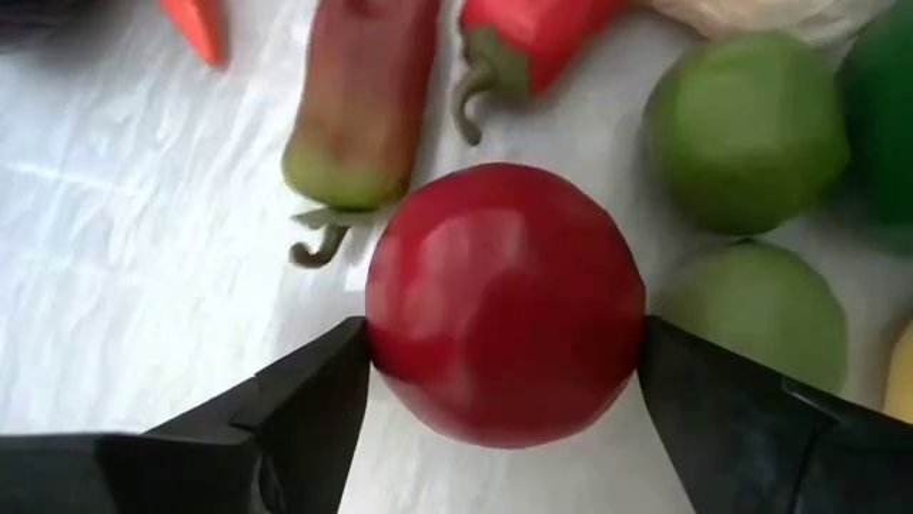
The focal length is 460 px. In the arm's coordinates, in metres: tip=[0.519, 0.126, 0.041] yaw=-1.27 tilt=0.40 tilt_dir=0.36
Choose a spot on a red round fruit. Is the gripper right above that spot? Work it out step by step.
Red round fruit: pixel (500, 300)
Going straight down, the gripper lands at: (503, 342)
Gap right in the image: about -0.002 m
Gap up in the image: about 0.011 m
Image right, in the arm's axes = (cos(yaw), sin(yaw)) = (cos(-1.27), sin(-1.27)) = (0.296, -0.955)
Image up, in the arm's axes = (-sin(yaw), cos(yaw)) = (0.955, 0.296)
Move = gap right * image right + gap up * image up = -0.002 * (0.296, -0.955) + 0.011 * (0.955, 0.296) = (0.010, 0.005) m
New position = tip + move = (0.519, 0.126) + (0.010, 0.005) = (0.529, 0.131) m
Distance to move = sqrt(0.010^2 + 0.005^2) = 0.011 m
Lined up (within 0.02 m)? 0.011 < 0.02, so yes
